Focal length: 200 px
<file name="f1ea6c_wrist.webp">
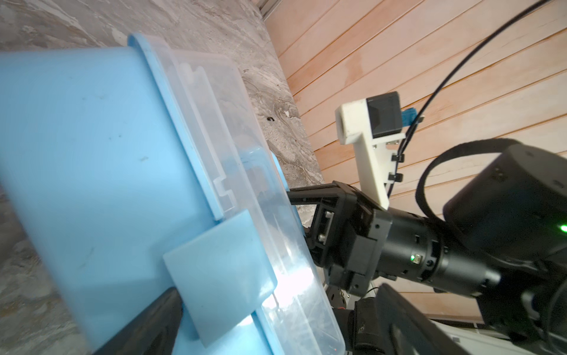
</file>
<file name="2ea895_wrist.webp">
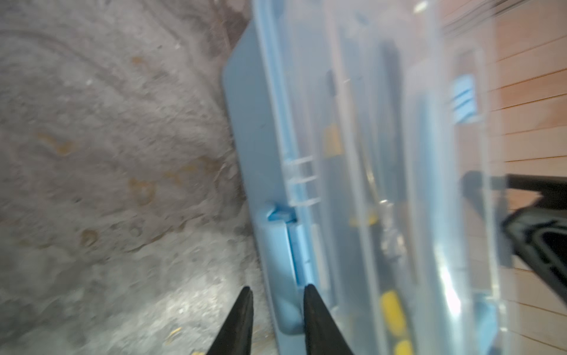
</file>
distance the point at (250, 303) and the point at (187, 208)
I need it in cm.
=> roughly 8 cm
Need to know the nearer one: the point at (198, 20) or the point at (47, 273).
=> the point at (47, 273)
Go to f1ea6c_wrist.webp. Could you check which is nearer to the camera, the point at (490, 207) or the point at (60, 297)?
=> the point at (490, 207)
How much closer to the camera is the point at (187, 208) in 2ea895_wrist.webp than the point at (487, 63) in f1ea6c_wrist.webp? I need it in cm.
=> 29 cm
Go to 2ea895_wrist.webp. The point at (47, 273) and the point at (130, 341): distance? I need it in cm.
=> roughly 6 cm
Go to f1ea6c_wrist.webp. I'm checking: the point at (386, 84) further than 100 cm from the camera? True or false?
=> false
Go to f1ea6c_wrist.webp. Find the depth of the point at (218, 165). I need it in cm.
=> roughly 12 cm
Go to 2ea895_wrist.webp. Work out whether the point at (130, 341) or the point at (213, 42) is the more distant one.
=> the point at (213, 42)
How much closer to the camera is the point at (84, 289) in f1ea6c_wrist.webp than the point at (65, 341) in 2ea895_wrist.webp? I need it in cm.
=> 2 cm
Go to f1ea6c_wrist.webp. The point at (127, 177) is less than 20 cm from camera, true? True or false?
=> true
